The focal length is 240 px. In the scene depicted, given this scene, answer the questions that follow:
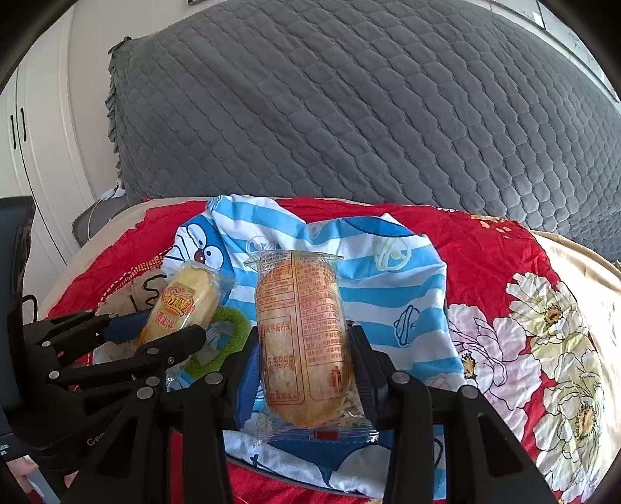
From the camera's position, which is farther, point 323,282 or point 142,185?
point 142,185

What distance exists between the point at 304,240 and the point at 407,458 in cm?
22.7

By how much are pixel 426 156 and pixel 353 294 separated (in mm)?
340

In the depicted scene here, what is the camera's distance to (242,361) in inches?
3.45

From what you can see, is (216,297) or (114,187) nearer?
(216,297)

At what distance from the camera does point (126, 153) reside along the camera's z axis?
0.507 m

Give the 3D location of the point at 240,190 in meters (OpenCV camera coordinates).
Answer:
(-0.159, -0.187, 0.515)

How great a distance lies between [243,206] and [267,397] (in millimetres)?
220

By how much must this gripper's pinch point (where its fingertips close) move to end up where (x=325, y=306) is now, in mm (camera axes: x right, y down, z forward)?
(6, -21, -28)

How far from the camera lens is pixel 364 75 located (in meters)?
0.326

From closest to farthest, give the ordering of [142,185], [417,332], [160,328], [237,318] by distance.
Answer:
[160,328] < [417,332] < [237,318] < [142,185]

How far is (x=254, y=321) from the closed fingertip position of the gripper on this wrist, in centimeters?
12.6

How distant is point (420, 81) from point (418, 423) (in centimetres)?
50.7

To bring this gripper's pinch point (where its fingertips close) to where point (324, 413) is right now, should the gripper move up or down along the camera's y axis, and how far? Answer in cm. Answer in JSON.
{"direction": "down", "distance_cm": 2.0}

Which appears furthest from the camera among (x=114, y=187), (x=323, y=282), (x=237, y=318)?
(x=114, y=187)

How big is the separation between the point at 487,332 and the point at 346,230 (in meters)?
0.184

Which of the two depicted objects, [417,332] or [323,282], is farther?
[417,332]

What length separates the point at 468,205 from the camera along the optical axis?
41.1 cm

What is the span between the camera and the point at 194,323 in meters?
0.148

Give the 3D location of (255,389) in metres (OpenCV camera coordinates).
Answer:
(-0.022, 0.049, 0.088)

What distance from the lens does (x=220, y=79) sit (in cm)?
36.9

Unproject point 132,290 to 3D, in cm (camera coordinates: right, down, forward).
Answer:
(-15.1, 1.7, 16.2)

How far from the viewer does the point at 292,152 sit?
44.7cm

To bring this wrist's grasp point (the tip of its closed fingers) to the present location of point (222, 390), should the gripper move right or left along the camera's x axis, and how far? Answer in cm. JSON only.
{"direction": "left", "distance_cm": 3.1}

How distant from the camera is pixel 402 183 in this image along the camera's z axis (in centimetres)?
42.8

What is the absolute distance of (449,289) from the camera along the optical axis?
0.784ft

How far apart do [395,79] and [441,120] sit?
0.118 m
